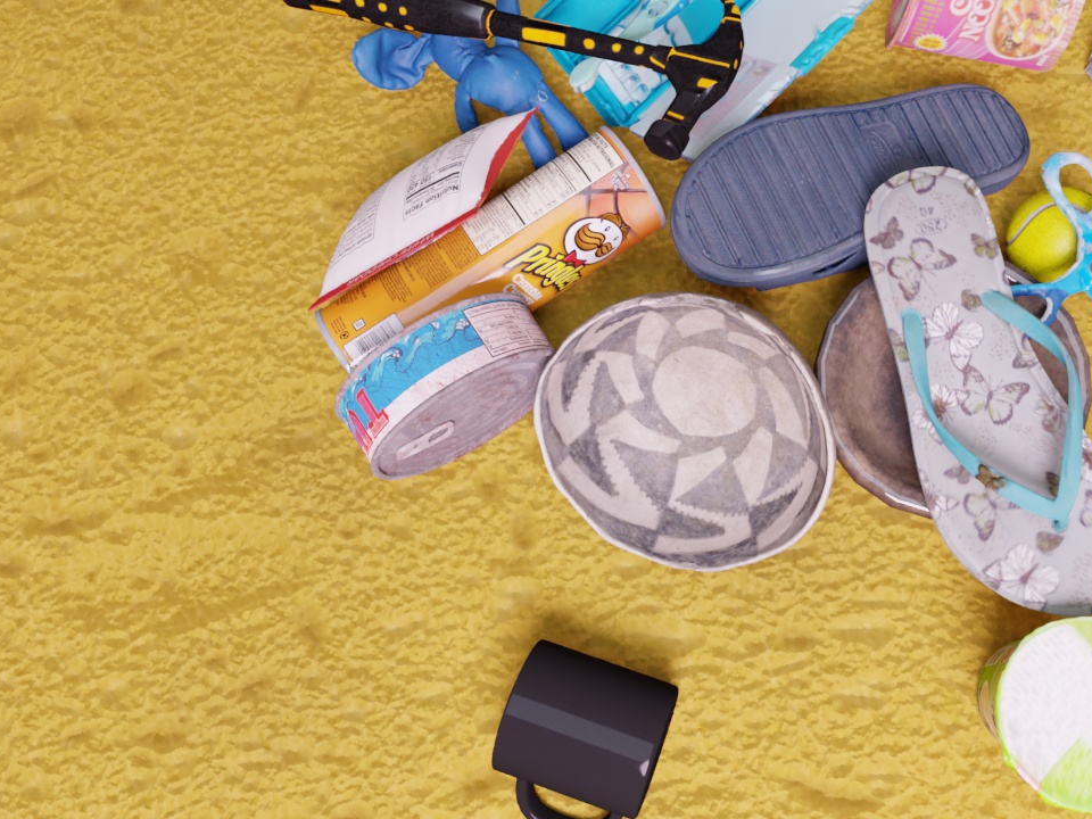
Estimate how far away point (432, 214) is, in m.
0.614
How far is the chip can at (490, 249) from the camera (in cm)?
66.5
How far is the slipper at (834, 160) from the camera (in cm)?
67.1
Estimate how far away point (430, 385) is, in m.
0.601
